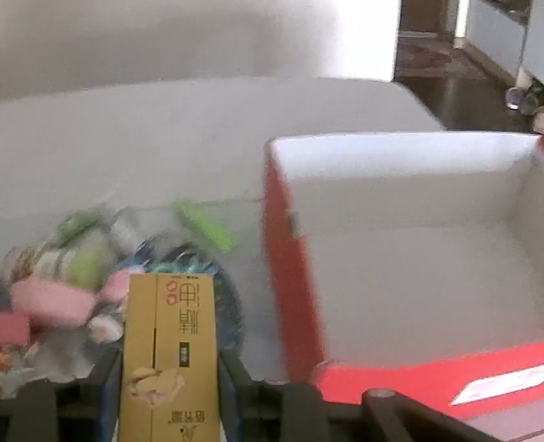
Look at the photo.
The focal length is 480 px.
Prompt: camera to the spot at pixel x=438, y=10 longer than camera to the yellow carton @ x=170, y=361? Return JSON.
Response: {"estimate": true}

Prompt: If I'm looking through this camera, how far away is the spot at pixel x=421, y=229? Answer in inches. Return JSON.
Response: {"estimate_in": 18.1}

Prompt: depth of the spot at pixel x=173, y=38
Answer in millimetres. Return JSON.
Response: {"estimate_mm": 1247}

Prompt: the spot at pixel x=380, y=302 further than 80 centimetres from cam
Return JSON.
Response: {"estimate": false}

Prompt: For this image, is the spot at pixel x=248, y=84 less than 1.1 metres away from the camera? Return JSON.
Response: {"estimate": true}

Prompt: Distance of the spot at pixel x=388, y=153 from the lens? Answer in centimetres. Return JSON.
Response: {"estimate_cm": 40.1}

